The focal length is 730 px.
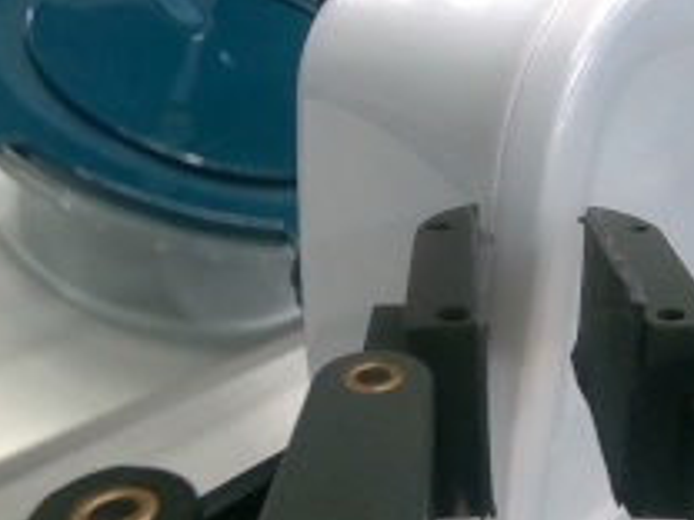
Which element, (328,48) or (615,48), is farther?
(328,48)

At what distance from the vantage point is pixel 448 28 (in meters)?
0.138

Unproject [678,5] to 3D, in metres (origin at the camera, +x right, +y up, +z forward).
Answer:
(0.060, 0.047, 0.125)

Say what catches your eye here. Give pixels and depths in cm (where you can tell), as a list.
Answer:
- white container [645,105]
- blue lid [115,105]: 20.9 cm

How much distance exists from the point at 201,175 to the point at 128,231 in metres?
0.024

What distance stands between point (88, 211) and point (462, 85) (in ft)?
0.356

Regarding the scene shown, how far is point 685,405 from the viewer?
0.250 ft

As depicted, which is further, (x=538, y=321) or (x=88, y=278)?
(x=88, y=278)

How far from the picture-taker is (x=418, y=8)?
0.147m

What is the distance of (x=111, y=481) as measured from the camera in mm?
66

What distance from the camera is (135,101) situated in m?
0.213

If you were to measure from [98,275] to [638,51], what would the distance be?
0.576ft

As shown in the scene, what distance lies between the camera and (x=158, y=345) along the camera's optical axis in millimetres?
244

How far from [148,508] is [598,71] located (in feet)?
0.293

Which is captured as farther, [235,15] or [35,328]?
[235,15]

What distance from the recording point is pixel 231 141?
217 millimetres

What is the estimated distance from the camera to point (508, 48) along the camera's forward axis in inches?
4.85

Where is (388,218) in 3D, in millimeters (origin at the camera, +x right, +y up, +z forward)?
(9, 8, 148)
